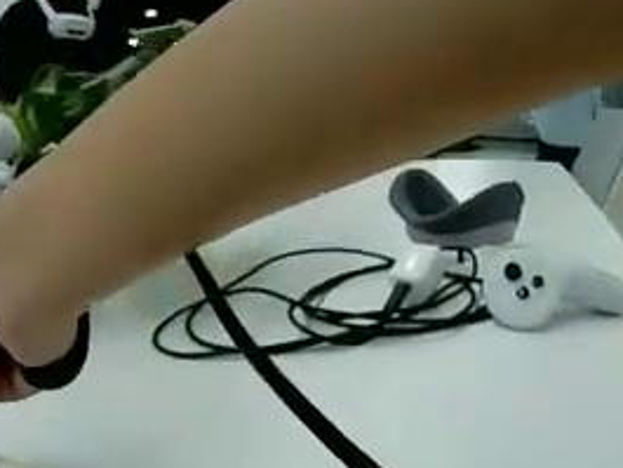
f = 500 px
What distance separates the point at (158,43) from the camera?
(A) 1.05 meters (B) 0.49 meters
B
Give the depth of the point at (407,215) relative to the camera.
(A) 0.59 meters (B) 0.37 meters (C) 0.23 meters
A
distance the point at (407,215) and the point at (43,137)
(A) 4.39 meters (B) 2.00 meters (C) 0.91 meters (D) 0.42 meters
D
